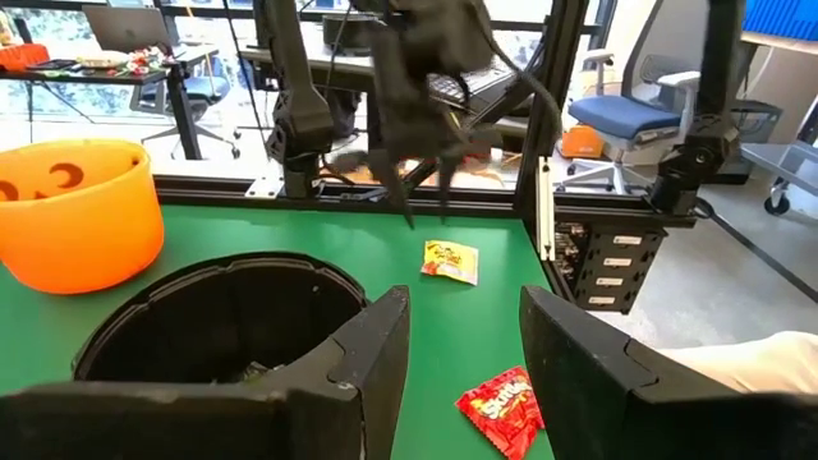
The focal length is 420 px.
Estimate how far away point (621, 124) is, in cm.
228.1
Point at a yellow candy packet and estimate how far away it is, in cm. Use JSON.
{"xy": [450, 257], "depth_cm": 55.0}
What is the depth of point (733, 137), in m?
0.572
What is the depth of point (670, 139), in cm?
238.0
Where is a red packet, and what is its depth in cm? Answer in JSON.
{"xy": [499, 404], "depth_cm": 36.4}
